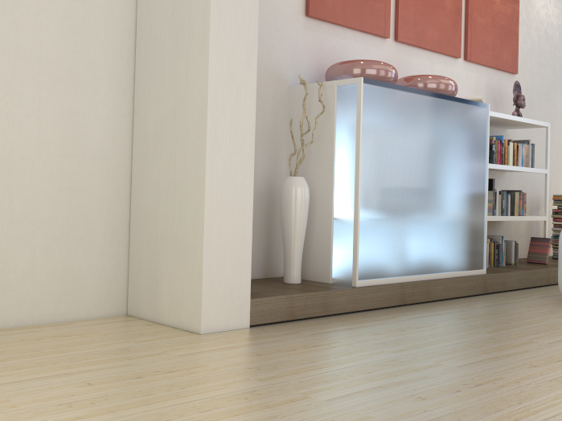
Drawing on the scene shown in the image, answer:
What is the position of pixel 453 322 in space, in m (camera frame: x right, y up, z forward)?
(1.07, -0.69, 4.50)

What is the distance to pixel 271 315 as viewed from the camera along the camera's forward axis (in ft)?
13.7

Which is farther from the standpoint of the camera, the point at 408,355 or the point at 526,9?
the point at 526,9

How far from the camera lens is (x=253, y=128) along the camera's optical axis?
402 cm

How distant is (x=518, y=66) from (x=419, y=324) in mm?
4211

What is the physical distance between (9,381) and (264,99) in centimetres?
289

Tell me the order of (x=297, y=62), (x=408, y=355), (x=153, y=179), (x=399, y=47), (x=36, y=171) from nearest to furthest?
1. (x=408, y=355)
2. (x=36, y=171)
3. (x=153, y=179)
4. (x=297, y=62)
5. (x=399, y=47)

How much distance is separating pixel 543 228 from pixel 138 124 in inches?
216

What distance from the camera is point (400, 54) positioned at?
618cm

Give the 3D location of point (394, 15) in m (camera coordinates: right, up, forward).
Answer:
(0.97, 1.67, 6.10)

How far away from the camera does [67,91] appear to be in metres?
3.98

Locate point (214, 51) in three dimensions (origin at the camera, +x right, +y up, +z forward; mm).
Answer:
(-360, 856, 3800)

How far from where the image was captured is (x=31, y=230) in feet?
12.7

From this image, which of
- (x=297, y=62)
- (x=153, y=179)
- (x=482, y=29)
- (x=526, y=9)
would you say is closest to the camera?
(x=153, y=179)

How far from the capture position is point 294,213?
15.7 feet

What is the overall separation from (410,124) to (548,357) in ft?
6.86

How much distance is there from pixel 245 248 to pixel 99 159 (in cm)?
102

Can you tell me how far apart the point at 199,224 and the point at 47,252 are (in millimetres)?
889

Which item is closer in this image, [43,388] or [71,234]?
[43,388]

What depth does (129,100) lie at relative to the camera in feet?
14.0

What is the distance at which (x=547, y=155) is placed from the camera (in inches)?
282

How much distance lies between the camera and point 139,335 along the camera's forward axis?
147 inches
